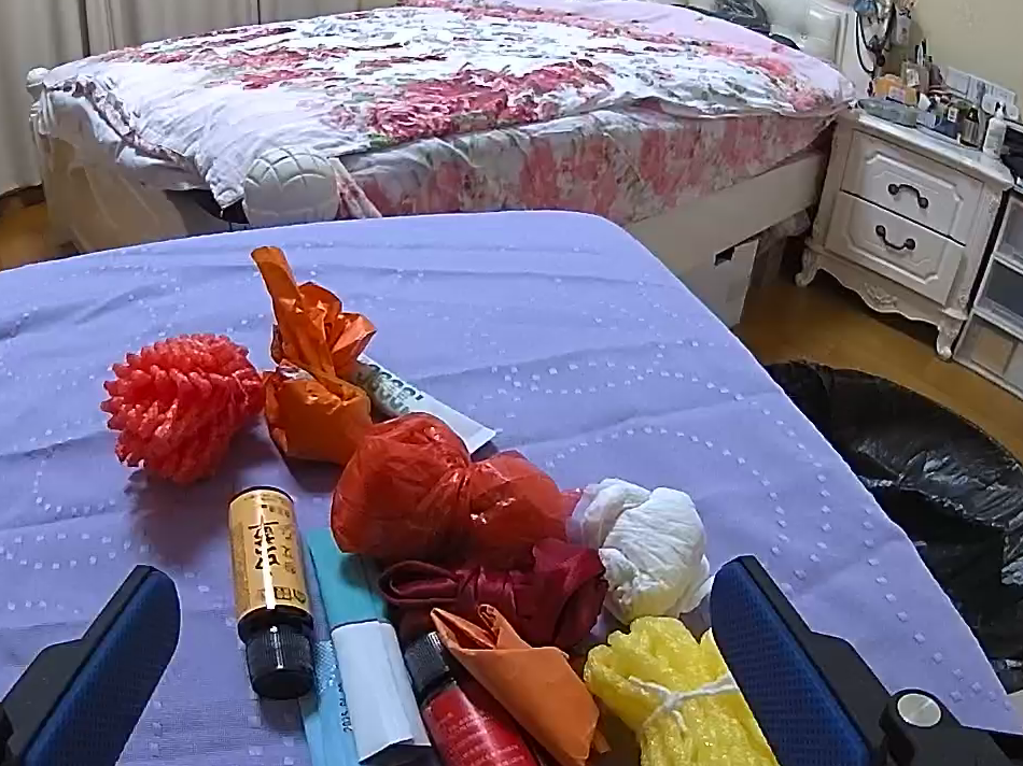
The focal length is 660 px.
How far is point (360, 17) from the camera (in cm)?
187.2
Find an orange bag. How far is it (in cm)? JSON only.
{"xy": [407, 499], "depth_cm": 19.8}
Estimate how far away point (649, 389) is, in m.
0.296
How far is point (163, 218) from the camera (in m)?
0.892
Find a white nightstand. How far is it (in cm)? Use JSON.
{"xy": [904, 227], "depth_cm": 143.4}
